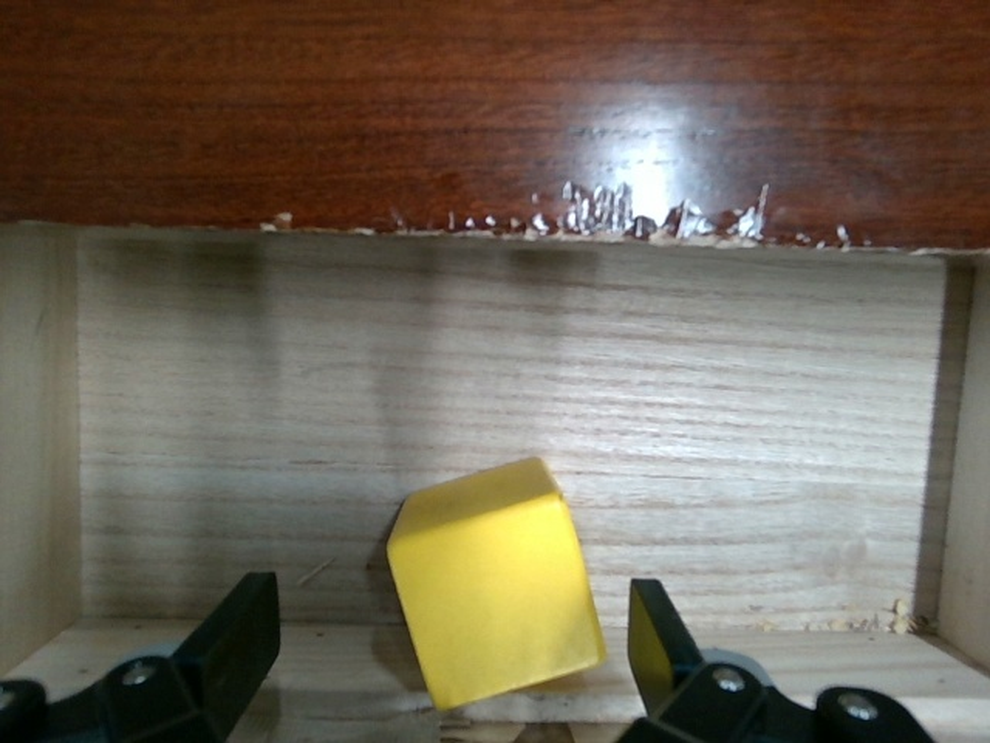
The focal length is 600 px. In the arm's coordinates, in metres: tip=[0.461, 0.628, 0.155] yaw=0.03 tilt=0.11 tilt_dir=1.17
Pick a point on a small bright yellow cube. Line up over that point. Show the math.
Small bright yellow cube: pixel (486, 561)
Going straight down, the gripper lands at: (459, 591)
Offset right in the image ≈ 0.006 m
Offset up in the image ≈ 0.011 m
Image right, in the arm's axes = (cos(yaw), sin(yaw)) = (cos(0.03), sin(0.03)) = (1.000, 0.030)
Image up, in the arm's axes = (-sin(yaw), cos(yaw)) = (-0.030, 1.000)
Move = offset right · image right + offset up · image up = 0.006 · (1.000, 0.030) + 0.011 · (-0.030, 1.000) = (0.006, 0.011) m
Goal = tip + move = (0.461, 0.628) + (0.006, 0.011) = (0.467, 0.639) m
Distance to move = √(0.006² + 0.011²) = 0.013 m
Lined up to begin with (within 0.02 m)? 0.013 < 0.02, so yes
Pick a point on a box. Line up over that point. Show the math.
Box: pixel (758, 424)
Going straight down, the gripper lands at: (459, 591)
Offset right in the image ≈ 0.106 m
Offset up in the image ≈ 0.039 m
Image right, in the arm's axes = (cos(yaw), sin(yaw)) = (cos(0.03), sin(0.03)) = (1.000, 0.030)
Image up, in the arm's axes = (-sin(yaw), cos(yaw)) = (-0.030, 1.000)
Move = offset right · image right + offset up · image up = 0.106 · (1.000, 0.030) + 0.039 · (-0.030, 1.000) = (0.105, 0.042) m
Goal = tip + move = (0.461, 0.628) + (0.105, 0.042) = (0.566, 0.670) m
Distance to move = √(0.105² + 0.042²) = 0.113 m
Lined up to begin with (within 0.02 m)? 0.113 ≥ 0.02, so no
